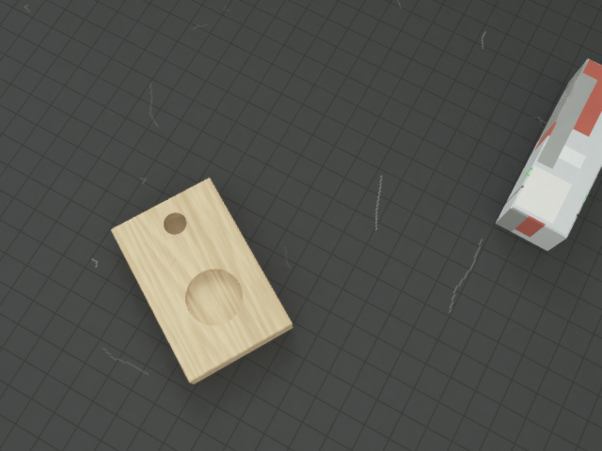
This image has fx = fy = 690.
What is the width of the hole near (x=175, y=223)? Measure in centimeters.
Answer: around 1 cm
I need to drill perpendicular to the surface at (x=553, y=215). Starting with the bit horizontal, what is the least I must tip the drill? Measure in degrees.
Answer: around 90°
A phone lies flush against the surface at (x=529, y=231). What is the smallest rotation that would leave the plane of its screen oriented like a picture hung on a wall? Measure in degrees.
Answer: around 0°
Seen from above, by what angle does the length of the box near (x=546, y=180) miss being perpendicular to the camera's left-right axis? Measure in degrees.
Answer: around 29°
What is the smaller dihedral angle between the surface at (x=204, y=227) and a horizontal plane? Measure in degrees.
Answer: around 0°
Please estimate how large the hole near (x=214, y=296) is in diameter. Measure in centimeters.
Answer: around 3 cm
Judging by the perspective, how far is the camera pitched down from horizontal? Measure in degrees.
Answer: around 74°
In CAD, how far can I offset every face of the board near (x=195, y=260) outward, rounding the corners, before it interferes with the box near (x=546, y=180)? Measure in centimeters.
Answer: around 11 cm
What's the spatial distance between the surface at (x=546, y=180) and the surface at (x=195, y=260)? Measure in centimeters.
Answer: around 17 cm
